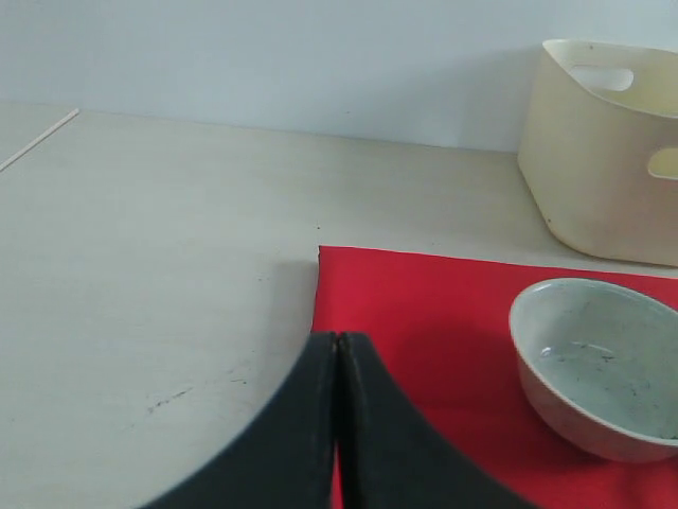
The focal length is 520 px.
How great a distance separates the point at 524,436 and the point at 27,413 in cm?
29.1

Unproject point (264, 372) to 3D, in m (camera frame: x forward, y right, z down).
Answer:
(0.345, -0.048, 0.094)

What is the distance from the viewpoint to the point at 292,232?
0.48 metres

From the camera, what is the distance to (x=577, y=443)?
286mm

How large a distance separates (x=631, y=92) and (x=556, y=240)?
24.0 cm

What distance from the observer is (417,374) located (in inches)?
13.27

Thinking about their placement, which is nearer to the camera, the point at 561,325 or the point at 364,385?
the point at 364,385

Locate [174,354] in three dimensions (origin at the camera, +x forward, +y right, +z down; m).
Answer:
(0.353, -0.110, 0.083)

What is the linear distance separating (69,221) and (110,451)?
0.814ft

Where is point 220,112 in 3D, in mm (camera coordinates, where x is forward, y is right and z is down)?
(677, -150, -153)

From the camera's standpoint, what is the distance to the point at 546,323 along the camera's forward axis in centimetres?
34.5

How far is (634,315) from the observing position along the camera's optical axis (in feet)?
1.11

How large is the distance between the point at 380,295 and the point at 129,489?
0.672 feet

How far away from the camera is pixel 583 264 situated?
481 mm

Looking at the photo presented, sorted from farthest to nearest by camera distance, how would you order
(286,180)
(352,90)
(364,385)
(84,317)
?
(352,90)
(286,180)
(84,317)
(364,385)

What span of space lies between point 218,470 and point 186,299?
0.35 metres

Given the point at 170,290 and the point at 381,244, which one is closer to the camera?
the point at 170,290

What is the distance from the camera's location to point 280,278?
0.43 meters

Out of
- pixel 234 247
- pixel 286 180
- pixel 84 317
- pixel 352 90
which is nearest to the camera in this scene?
pixel 84 317

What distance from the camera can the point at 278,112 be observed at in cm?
67.2

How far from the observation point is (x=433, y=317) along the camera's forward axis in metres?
0.38

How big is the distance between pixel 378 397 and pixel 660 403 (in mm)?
306

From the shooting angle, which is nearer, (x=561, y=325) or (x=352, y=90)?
(x=561, y=325)
